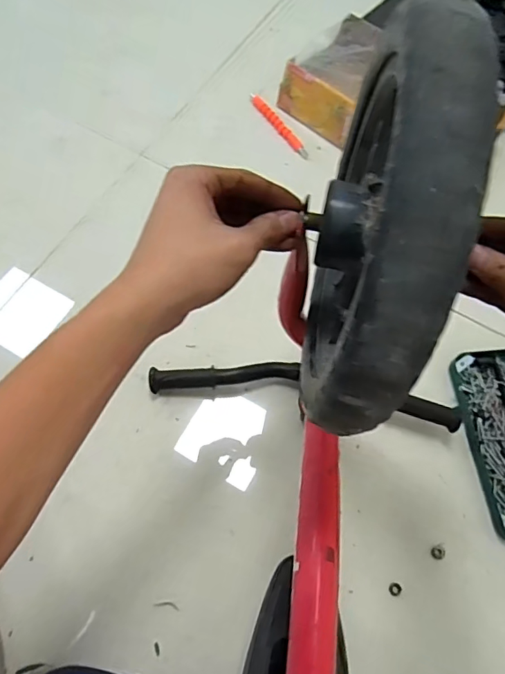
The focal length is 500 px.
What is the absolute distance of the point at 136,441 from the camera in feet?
2.18

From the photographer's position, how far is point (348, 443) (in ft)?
2.20

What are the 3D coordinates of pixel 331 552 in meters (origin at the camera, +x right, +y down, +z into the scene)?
(0.064, 0.176, 0.410)

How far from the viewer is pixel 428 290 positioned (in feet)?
0.69

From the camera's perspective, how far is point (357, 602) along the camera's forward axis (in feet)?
1.97

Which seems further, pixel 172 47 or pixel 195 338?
pixel 172 47

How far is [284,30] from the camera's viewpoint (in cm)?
99.7

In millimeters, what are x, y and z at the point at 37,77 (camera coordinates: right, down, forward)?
(-404, -487, 941)

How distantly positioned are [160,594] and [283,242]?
0.47m

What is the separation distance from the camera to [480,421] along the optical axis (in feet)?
2.24

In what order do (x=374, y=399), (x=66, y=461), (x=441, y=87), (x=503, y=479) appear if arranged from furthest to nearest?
(x=503, y=479) → (x=66, y=461) → (x=374, y=399) → (x=441, y=87)

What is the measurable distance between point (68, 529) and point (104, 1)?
101.1 cm

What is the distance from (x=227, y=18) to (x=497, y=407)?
93.2 cm

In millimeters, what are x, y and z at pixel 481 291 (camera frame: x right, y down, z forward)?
(149, -29, 325)

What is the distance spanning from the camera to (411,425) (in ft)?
2.25

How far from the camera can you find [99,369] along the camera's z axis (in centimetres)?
27.4

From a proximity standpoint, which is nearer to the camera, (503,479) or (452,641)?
(452,641)

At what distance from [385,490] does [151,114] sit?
816 mm

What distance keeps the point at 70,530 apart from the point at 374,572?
1.241 ft

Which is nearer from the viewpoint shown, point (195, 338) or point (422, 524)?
point (422, 524)

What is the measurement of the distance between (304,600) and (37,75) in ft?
3.27

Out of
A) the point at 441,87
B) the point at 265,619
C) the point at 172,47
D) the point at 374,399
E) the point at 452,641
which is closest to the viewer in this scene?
the point at 441,87

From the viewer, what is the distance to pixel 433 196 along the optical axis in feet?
0.67
